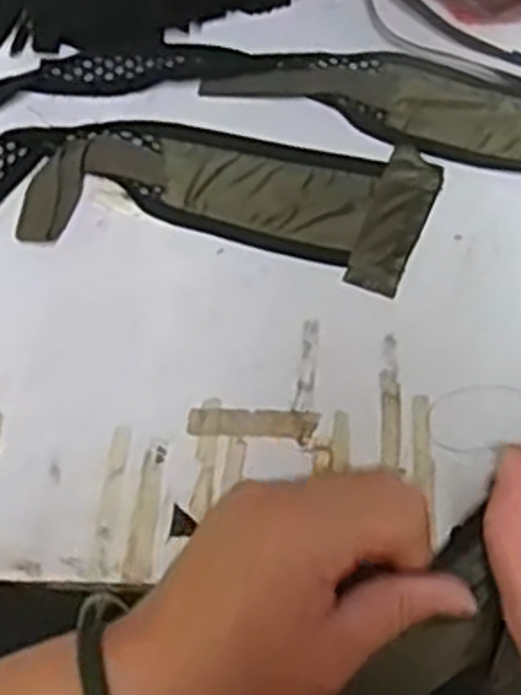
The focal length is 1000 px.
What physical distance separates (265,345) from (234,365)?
0.067 feet

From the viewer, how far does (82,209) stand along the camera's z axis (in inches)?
23.48

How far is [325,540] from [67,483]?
0.242 m

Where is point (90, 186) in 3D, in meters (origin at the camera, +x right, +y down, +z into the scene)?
(-0.099, -0.096, 0.597)

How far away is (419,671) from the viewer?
37.0 cm

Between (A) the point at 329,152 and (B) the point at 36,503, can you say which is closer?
(B) the point at 36,503

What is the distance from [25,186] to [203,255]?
11.8 cm

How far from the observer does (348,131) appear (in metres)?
0.604

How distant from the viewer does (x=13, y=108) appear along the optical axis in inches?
24.46

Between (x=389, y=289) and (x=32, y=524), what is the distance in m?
0.224

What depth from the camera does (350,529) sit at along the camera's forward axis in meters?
0.326

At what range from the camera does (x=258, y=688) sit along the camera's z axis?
32.9 centimetres

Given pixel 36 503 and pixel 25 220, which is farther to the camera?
pixel 25 220

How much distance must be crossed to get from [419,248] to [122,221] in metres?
0.175

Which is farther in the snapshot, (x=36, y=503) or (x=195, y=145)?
(x=195, y=145)

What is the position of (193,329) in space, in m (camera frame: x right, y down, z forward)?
(-0.037, -0.011, 0.565)

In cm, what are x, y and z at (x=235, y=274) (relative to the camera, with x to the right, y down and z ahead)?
(-1.4, -4.2, 57.5)

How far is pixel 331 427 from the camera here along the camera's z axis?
532 mm

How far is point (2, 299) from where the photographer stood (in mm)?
583

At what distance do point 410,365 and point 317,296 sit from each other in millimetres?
67

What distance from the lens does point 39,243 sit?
23.24 inches
